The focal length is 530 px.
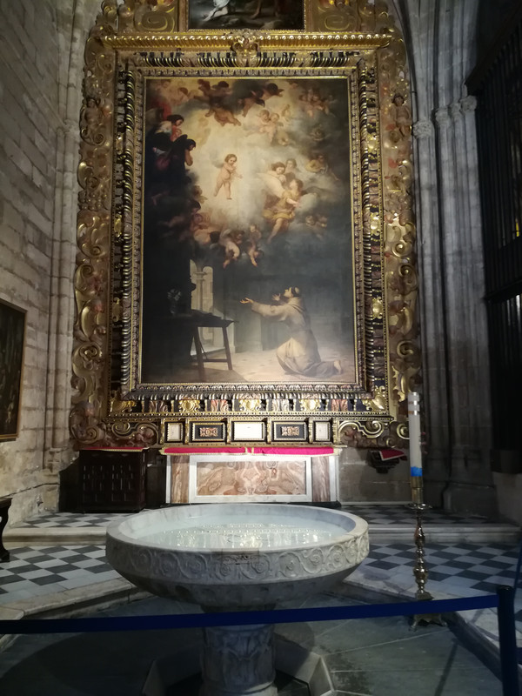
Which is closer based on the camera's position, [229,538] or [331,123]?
[229,538]

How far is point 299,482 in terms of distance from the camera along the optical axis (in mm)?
7254

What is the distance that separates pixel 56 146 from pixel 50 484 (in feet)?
16.9

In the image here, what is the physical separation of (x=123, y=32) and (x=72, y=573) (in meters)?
8.38

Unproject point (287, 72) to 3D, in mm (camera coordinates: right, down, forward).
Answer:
(443, -4594, 8773)

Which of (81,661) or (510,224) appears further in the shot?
(510,224)

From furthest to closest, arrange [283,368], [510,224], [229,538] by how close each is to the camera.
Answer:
[283,368], [510,224], [229,538]

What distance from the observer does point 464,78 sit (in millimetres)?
8109

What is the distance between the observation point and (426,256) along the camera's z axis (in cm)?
814

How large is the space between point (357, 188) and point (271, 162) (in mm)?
1452

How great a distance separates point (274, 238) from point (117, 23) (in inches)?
184

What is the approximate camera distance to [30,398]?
734 cm

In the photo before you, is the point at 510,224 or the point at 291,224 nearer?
the point at 510,224

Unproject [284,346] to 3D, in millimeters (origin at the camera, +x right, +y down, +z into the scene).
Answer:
(354, -20, 8086)

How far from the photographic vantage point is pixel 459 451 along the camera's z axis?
748 centimetres

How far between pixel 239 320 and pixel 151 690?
19.4 feet

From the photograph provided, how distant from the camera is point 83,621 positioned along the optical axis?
168 centimetres

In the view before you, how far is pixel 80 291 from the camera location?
8.24 meters

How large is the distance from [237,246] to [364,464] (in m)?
3.87

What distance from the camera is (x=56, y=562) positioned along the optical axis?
4980mm

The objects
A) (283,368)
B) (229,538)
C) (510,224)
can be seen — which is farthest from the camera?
(283,368)

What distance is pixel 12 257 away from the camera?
22.1 feet

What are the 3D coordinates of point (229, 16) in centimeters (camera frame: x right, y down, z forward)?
(-54, -563, 892)
